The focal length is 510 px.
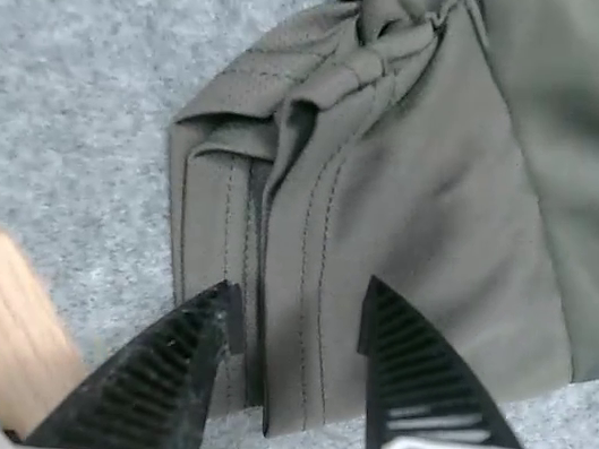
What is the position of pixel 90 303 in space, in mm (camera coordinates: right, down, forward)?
(-55, 21, 134)

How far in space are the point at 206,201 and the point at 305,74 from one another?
3.8cm

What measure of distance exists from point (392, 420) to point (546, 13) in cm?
11.2

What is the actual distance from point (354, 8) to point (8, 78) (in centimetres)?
8.0

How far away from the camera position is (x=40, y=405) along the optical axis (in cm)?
14.3

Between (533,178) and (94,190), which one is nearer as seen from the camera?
(94,190)

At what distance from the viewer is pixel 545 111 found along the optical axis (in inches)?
5.74

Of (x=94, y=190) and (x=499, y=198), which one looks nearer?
(x=94, y=190)

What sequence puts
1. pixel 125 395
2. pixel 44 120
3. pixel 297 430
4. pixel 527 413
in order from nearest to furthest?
pixel 125 395 < pixel 44 120 < pixel 297 430 < pixel 527 413

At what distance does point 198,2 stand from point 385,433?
0.10 m

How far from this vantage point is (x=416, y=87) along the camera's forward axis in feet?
0.43

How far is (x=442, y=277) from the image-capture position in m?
0.15

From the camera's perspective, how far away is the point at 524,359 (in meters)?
0.17

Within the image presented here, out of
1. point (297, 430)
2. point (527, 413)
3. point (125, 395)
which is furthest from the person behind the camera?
point (527, 413)

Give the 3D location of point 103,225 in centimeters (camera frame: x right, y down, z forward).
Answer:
(-4.9, 0.0, 12.7)

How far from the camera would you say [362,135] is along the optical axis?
5.07 inches

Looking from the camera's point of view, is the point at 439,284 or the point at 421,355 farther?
the point at 439,284

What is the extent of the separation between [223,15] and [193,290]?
6.8 centimetres

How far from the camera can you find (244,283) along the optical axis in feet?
0.44

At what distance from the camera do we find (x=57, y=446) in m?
0.08

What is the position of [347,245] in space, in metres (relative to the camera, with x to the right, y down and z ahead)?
(0.013, 0.006, 0.137)

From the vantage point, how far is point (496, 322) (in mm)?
157

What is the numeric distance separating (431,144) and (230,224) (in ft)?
0.19
